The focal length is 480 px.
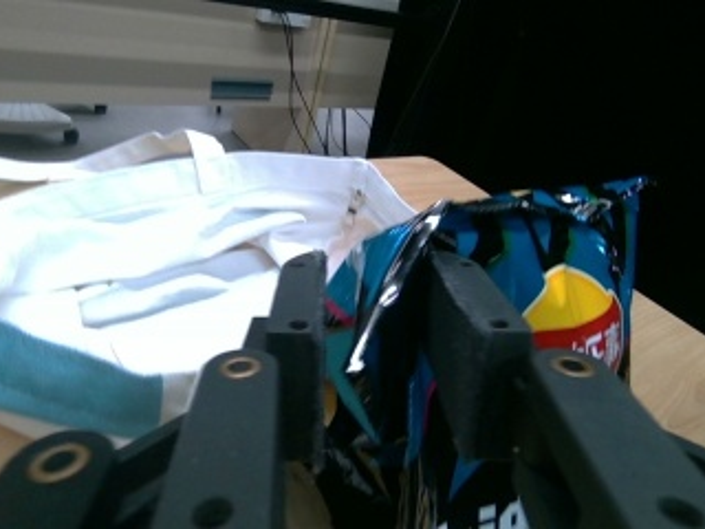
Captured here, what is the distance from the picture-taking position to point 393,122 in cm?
161.1

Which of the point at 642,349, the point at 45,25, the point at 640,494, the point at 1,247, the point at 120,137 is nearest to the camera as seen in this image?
the point at 640,494

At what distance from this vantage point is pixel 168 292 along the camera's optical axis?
0.336 m

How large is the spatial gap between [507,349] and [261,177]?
32.3 centimetres

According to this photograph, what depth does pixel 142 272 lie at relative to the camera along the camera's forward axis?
33.1cm

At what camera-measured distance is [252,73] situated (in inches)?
59.51

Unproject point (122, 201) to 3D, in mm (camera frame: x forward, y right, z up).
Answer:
(341, -169, 46)

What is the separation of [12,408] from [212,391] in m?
0.154

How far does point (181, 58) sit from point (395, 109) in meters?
0.681

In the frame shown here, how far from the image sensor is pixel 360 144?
2037 mm

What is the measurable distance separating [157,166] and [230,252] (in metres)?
0.084

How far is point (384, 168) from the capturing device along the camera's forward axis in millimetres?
675

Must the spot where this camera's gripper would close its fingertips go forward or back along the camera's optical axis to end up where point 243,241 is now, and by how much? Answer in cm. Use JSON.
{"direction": "forward", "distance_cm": 25.5}

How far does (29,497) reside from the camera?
0.050m

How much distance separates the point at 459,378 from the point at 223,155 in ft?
1.059

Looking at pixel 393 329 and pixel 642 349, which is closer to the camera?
pixel 393 329

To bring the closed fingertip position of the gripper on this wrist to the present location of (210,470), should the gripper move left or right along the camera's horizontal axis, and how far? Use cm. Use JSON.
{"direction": "left", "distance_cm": 1.9}

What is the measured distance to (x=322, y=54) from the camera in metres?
1.613

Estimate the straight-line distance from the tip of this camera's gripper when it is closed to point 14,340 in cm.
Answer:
13.7

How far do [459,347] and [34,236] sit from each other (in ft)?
0.994

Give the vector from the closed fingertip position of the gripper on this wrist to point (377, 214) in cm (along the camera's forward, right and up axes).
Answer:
(26.2, 1.6, 4.6)

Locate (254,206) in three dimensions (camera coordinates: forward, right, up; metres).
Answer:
(0.368, -0.076, 0.045)

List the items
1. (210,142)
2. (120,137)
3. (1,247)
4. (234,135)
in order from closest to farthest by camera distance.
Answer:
(1,247)
(210,142)
(120,137)
(234,135)

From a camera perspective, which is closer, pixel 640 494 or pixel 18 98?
pixel 640 494

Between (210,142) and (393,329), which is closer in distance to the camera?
(393,329)

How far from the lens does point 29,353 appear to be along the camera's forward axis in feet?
0.542

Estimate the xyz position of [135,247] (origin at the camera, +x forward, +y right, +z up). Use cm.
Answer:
(33.8, -15.7, 1.2)
